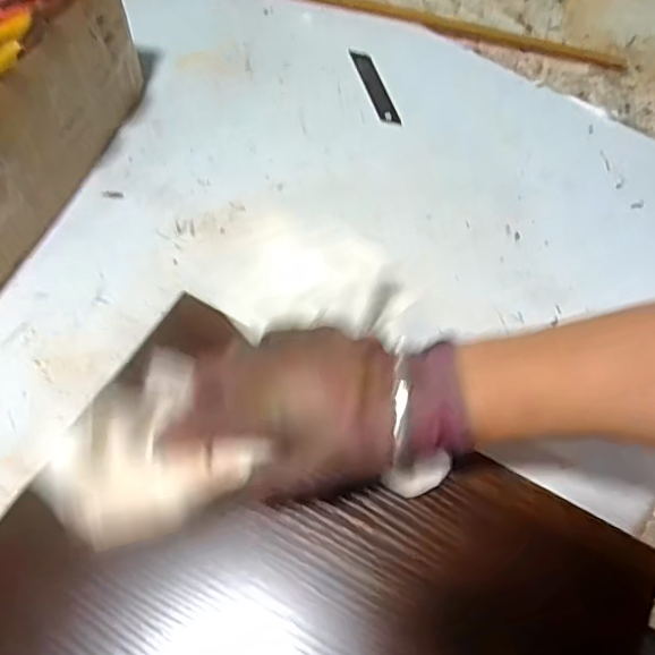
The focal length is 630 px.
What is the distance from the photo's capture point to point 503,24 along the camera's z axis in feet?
2.090

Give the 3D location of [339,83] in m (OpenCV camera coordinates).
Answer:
(0.011, -0.219, 0.564)

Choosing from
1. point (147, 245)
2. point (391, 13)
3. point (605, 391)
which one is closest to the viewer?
point (605, 391)

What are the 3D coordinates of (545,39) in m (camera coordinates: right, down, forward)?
(0.218, -0.288, 0.629)

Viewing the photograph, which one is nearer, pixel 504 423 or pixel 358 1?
pixel 504 423

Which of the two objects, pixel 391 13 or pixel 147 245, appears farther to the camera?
pixel 391 13

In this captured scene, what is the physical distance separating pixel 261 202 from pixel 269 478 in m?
0.246

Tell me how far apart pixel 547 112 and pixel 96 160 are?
0.389 metres

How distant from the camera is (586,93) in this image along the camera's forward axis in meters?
0.596

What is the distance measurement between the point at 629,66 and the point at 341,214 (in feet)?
1.163

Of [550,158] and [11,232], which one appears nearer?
[11,232]

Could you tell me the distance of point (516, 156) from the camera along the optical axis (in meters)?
0.533

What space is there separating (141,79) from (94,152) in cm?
8.2

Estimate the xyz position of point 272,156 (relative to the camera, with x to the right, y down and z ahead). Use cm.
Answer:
(-4.5, -14.0, 51.7)

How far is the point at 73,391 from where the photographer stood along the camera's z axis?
418mm

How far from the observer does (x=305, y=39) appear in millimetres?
590

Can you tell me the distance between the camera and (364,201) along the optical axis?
49.8cm

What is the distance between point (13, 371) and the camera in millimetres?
420

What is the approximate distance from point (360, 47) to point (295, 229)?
0.228m

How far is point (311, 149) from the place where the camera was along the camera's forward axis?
1.724 feet

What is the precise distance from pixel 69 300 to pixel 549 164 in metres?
0.397

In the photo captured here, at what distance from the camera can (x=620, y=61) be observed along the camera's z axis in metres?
0.612

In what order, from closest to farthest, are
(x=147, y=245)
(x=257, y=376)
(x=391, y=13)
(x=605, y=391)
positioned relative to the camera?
(x=605, y=391) < (x=257, y=376) < (x=147, y=245) < (x=391, y=13)
